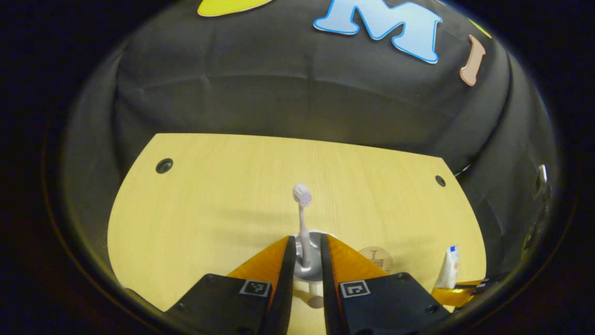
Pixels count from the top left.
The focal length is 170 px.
Quick one: point <230, 122> or point <299, 50>, which is farther out from the camera?
point <230, 122>
Which is closer to where the photo was taken from, point <430, 146> or the round coaster at <378, 259>?
the round coaster at <378, 259>
Given point <277, 220> and point <229, 136>, return the one closer to the camera.
point <277, 220>
please estimate depth for point <408, 131>
I need it in cm.
approx. 46.4 cm
What's the distance to point <310, 132> from the camera position in cm?
approx. 48.5 cm
Roughly how far is the round coaster at <378, 259> from point <430, 146> in the actual scene in cm?
approx. 56.8 cm
Say how far point <408, 131> is from point <299, 50>. I need it in cm.
approx. 45.9 cm
